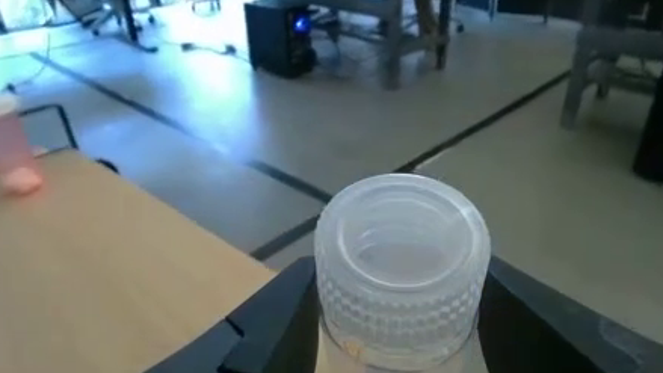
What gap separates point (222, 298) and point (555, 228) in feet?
6.177

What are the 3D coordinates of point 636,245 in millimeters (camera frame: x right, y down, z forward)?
(1145, 221, 1747)

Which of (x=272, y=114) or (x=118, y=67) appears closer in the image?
(x=272, y=114)

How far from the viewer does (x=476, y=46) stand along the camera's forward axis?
3.901m

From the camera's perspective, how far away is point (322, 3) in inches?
133.85

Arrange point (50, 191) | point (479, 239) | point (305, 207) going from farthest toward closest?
point (305, 207)
point (50, 191)
point (479, 239)

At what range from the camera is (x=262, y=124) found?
2.753m

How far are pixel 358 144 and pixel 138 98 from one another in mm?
1525

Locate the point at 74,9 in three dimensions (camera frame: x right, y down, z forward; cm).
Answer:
(-215.8, -148.8, 426.1)

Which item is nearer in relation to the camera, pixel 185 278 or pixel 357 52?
pixel 185 278

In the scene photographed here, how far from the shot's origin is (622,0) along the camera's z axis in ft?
7.463

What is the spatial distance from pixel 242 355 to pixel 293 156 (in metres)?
2.369

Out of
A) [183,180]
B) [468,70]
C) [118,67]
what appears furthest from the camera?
[118,67]

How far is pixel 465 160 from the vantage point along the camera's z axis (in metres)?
2.352

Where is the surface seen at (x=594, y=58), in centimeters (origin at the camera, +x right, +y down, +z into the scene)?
(136.4, -66.6, 245.0)

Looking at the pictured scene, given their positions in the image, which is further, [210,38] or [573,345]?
[210,38]

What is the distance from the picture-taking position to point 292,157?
7.890 feet

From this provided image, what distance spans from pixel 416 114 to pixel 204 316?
8.788 feet

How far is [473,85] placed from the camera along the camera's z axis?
10.350ft

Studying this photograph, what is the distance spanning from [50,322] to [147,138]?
2618mm

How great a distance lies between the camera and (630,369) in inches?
2.27

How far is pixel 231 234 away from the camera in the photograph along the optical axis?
1.917 metres

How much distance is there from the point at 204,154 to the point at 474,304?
2508mm
